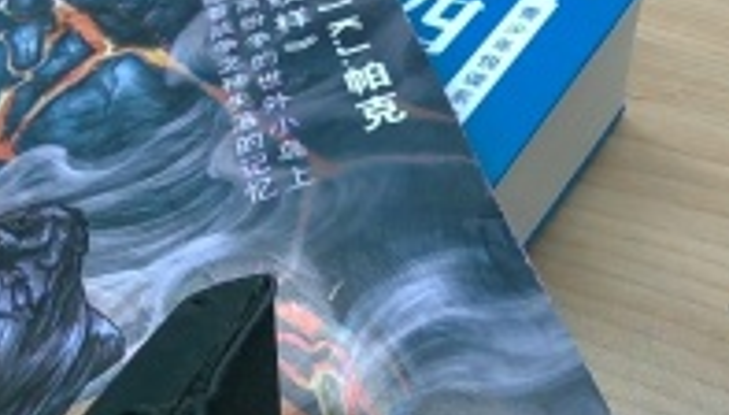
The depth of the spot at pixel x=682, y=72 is 20 cm.
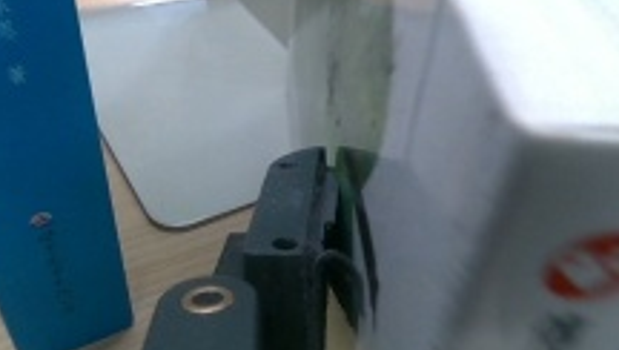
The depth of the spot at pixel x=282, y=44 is 26 cm.
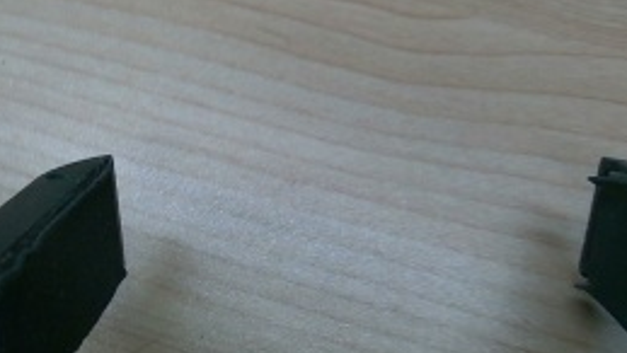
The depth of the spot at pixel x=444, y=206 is 11 cm.
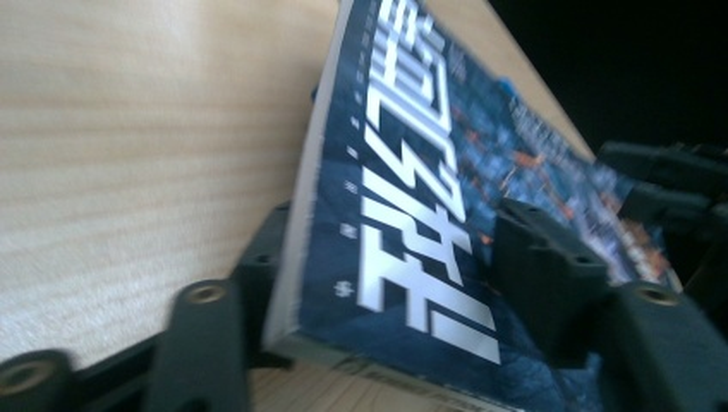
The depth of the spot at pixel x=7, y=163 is 10 cm.
